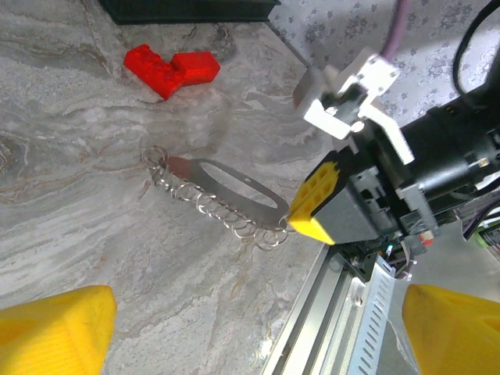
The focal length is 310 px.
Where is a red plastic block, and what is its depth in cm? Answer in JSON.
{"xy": [198, 66], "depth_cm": 38.4}
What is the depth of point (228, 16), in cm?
52.6
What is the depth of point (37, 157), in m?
0.256
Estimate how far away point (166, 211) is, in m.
0.299
